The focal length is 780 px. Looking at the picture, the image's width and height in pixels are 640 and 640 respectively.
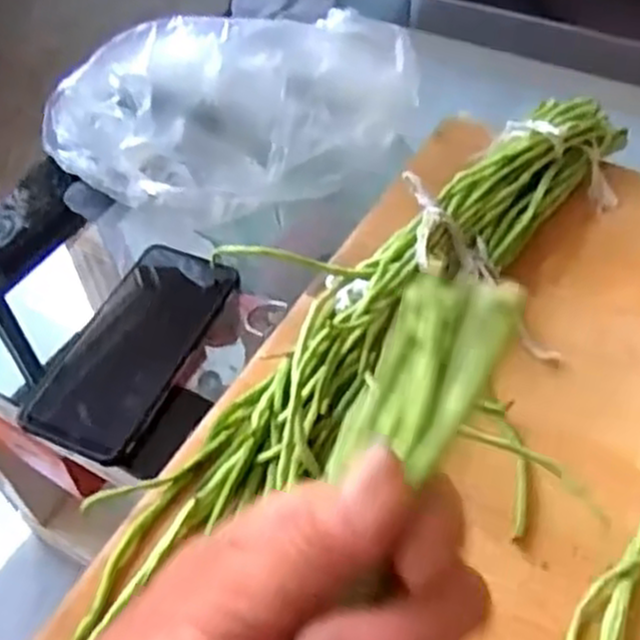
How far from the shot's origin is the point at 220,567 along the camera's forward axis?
0.759ft

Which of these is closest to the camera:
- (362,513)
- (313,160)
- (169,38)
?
(362,513)

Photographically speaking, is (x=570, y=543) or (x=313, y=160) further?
(x=313, y=160)

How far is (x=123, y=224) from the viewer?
652mm

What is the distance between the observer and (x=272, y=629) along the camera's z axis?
0.715ft

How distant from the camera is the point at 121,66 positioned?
567 mm

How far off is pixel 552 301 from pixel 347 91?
0.721 ft

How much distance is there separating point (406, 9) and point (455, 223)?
1.364 feet

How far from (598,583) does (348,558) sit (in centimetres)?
24.0

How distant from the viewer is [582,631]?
1.295 ft

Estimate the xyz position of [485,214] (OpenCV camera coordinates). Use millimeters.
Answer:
(112, -72, 531)

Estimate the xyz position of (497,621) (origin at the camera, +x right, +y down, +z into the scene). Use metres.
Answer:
(0.088, 0.149, 0.399)

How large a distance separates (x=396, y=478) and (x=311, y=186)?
0.449 m

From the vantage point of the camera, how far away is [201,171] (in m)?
0.614

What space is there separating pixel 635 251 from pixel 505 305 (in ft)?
1.180

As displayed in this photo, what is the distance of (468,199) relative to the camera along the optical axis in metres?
0.530

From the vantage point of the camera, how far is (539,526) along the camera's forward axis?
0.430 meters

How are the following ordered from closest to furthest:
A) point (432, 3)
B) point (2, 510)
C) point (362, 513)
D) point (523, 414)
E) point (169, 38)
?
point (362, 513) → point (523, 414) → point (169, 38) → point (432, 3) → point (2, 510)

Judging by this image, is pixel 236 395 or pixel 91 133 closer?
pixel 236 395

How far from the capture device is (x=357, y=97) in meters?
0.595

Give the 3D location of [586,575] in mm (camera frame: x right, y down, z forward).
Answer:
(137, 131, 414)

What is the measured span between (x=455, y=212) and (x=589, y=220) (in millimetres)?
117

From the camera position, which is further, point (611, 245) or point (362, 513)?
point (611, 245)
